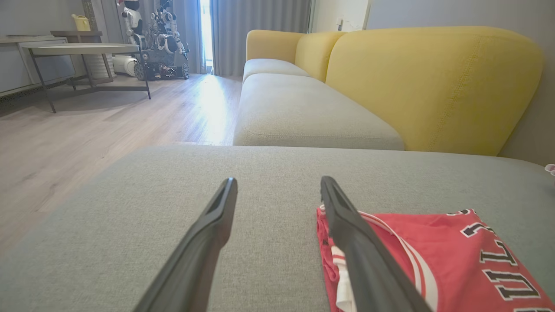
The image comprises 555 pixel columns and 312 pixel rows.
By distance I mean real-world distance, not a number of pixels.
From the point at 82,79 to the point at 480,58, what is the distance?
3.158 metres

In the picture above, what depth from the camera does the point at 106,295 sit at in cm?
18.2

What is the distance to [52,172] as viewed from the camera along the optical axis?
93.1 centimetres

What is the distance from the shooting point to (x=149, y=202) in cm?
28.7

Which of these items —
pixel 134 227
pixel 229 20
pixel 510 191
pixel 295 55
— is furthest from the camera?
pixel 229 20

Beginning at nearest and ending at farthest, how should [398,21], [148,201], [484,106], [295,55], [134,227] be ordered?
[134,227]
[148,201]
[484,106]
[398,21]
[295,55]

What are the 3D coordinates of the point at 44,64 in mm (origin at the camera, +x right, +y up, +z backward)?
(-1965, 844, -1655)

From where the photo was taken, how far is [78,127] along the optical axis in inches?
53.28

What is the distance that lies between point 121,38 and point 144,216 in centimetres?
391.2

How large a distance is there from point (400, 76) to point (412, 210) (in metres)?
0.685

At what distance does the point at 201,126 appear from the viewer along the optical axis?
152.7 centimetres

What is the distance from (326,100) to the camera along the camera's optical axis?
35.68 inches

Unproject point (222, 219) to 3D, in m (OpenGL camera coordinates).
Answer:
(-0.021, -0.021, -0.080)

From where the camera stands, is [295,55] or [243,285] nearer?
[243,285]

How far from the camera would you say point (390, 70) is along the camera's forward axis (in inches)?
33.01

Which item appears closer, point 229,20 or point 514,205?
point 514,205

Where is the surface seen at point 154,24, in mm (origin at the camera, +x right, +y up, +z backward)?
(-1674, 1903, -2788)

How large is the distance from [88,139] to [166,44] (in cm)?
223.9

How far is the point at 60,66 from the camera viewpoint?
184.5cm

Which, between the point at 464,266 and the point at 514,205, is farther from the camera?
the point at 514,205

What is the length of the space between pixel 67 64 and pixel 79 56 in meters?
0.223

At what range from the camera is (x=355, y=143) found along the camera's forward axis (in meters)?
0.658

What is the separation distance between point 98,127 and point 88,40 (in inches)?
61.31
